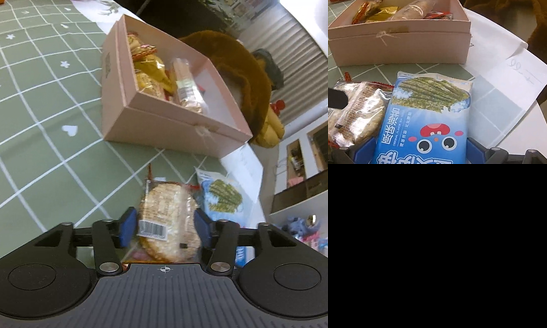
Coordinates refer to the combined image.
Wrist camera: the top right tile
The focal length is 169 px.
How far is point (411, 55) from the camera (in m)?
0.224
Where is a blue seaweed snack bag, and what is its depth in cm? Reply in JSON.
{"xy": [428, 124], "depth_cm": 13.6}
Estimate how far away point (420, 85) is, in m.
0.158
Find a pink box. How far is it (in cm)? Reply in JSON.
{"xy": [399, 47], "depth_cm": 21.4}
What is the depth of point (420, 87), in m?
0.157
